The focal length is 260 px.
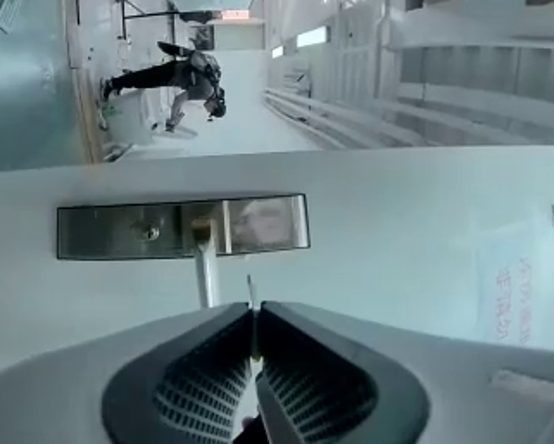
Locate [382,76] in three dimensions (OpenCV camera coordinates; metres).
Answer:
(0.857, -1.104, 1.804)

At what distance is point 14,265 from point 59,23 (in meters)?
1.993

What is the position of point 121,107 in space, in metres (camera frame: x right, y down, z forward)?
(-1.693, -1.220, 2.359)

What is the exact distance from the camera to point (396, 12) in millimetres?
1438

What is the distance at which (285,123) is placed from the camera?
3.752m

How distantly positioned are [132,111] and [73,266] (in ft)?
9.228

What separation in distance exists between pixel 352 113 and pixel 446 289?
90.13 inches

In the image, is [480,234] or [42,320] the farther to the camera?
[480,234]

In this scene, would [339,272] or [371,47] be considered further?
[371,47]

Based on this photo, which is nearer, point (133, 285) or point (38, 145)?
point (133, 285)

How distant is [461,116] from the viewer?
1.261m

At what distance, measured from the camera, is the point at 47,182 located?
274 mm

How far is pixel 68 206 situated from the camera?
27.7cm

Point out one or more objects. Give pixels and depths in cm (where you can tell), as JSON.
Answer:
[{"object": "thin key", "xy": [251, 298]}, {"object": "hall", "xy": [182, 68]}, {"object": "lock plate", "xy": [182, 228], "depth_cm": 30.0}]

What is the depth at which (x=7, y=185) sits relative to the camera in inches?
10.27

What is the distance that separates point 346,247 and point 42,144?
1.802 metres

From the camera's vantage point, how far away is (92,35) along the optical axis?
5.586ft

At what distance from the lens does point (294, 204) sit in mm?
327
